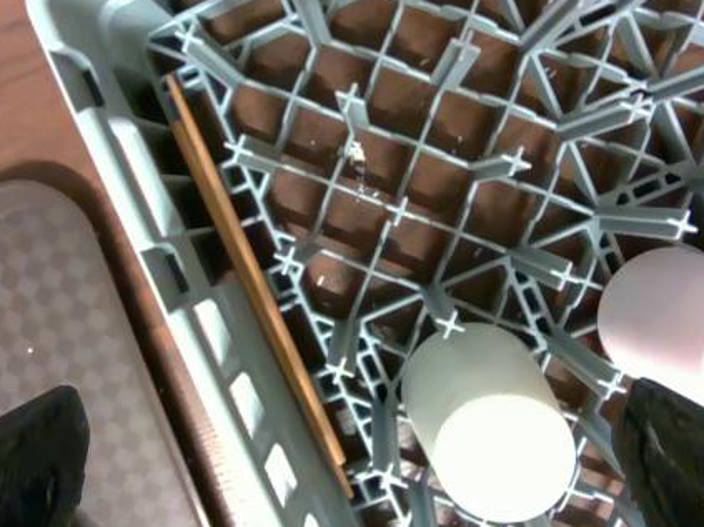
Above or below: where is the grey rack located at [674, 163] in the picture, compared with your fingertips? above
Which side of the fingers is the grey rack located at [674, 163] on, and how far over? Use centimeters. 18.4cm right
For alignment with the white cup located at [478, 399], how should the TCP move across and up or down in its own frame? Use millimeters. 55mm right, 82mm down
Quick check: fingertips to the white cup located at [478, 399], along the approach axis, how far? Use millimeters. 101mm
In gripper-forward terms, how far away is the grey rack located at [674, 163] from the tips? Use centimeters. 21.8cm
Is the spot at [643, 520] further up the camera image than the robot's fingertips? no
